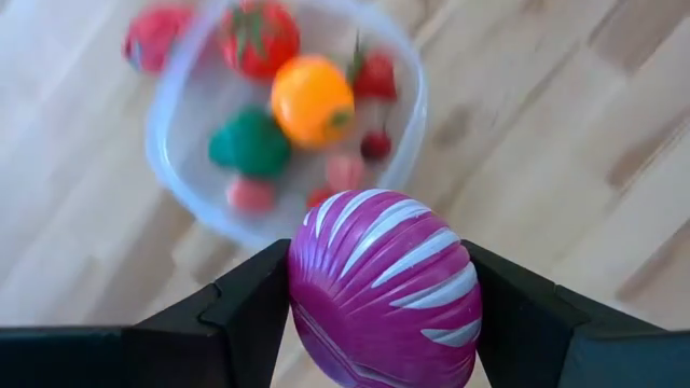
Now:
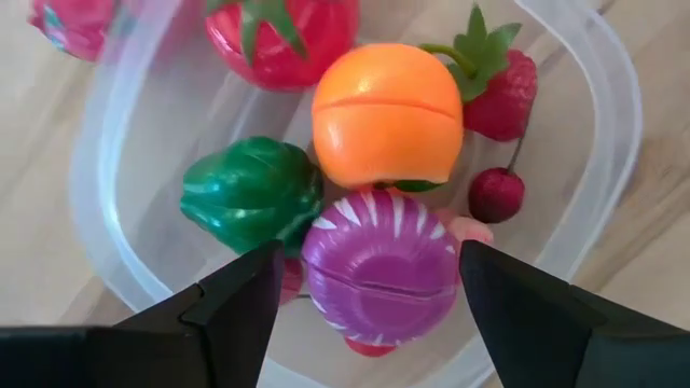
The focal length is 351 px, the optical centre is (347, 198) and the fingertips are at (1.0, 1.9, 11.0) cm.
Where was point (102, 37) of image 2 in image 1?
[163, 57]
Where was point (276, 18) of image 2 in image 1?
[255, 40]
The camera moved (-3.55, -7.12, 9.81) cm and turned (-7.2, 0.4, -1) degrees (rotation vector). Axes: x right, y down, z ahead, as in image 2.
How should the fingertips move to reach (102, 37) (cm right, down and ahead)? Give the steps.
Same point in image 1: (163, 57)
Lens distortion: small
With the camera's turn undone = (163, 57) rotated by (7.2, -0.4, 1) degrees = (151, -1)
Shift in x = 151 - 102 = 49 px
Pixels from centre = 151 - 347 = -196 px
Depth = (focal length × move right - pixels from centre × move ahead) / shift = (351 × (-3.55) - (-196) × 9.81) / 49 = (-1246.05 - (-1922.76)) / 49 = 676.71 / 49 = 13.8 cm
Right of the camera ≈ -9.8 cm
Down from the camera ≈ -6.4 cm
Offset = (right, down, depth) - fingertips = (-9.8, -6.4, 13.8) - (1.0, 1.9, 11.0) = (-10.8, -8.3, 2.8) cm
Between the fingers? no
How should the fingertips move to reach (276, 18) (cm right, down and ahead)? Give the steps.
Same point in image 1: (255, 40)
Lens distortion: small
With the camera's turn undone = (255, 40) rotated by (7.2, -0.4, 1) degrees = (249, -19)
Shift in y = -19 - 18 = -37 px
Pixels from centre = -19 - 198 = -217 px
Depth = (focal length × move down - pixels from centre × move ahead) / shift = (351 × (-7.12) - (-217) × 9.81) / (-37) = (-2499.12 - (-2128.77)) / (-37) = -370.35 / (-37) = 10.0 cm
Right of the camera = (x - centre x) × depth / focal length = (276 - 347) × 10.0 / 351 = -2.0 cm
Down from the camera = (y - centre y) × depth / focal length = (18 - 198) × 10.0 / 351 = -5.1 cm
Offset = (right, down, depth) - fingertips = (-2.0, -5.1, 10.0) - (1.0, 1.9, 11.0) = (-3.0, -7.0, -1.0) cm
Between the fingers? no
